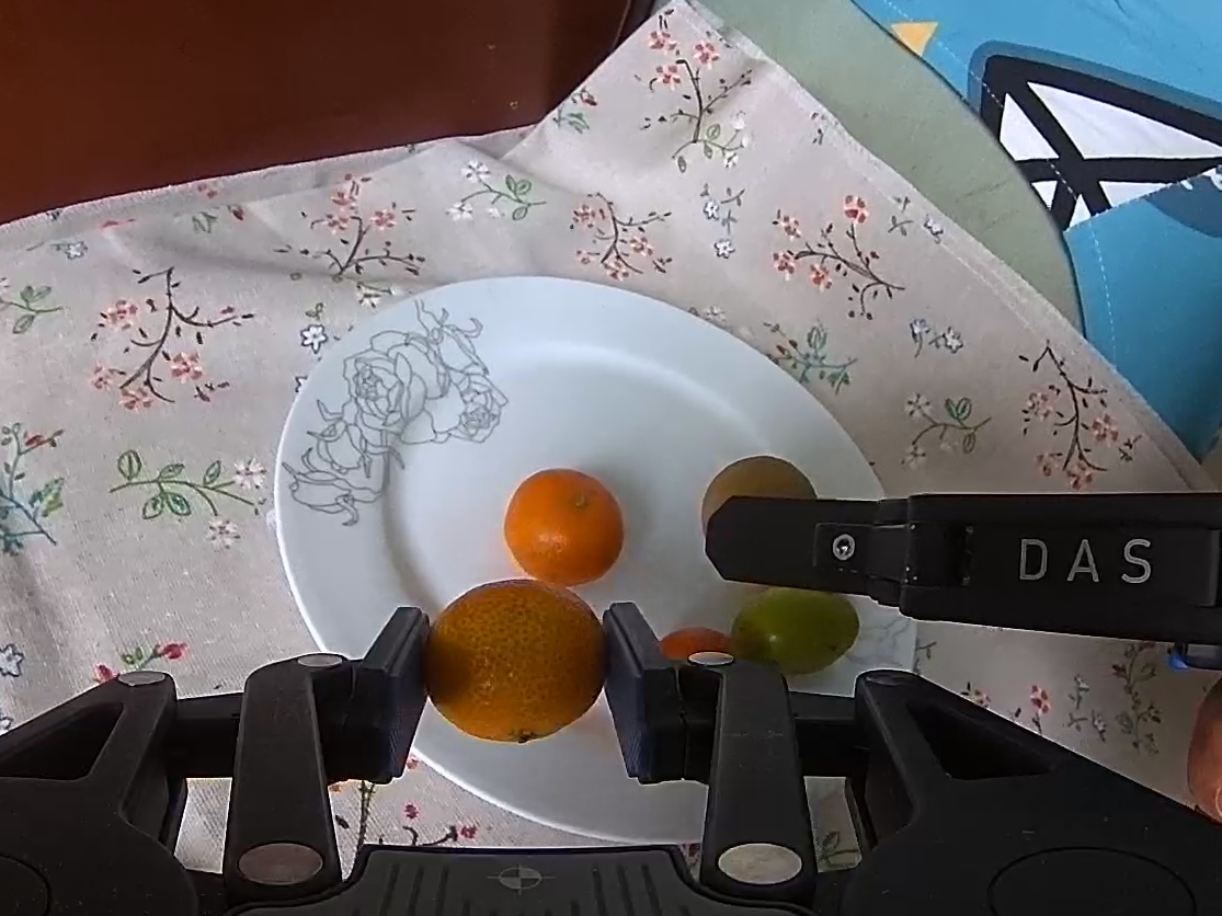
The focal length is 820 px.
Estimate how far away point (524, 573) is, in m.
0.231
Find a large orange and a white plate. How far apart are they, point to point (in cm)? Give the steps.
Large orange: at (517, 653), depth: about 13.4 cm
White plate: at (475, 386), depth: about 27.4 cm
Gap in the image plane: about 5.4 cm
Depth gap = 27.4 - 13.4 = 14.0 cm
Straight-line distance = sqrt(gap in the image plane^2 + depth gap^2) = sqrt(5.4^2 + 14.0^2) = 15.0 cm
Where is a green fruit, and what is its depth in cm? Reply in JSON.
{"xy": [797, 632], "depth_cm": 21.2}
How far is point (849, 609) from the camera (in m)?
0.218
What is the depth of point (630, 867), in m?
0.061
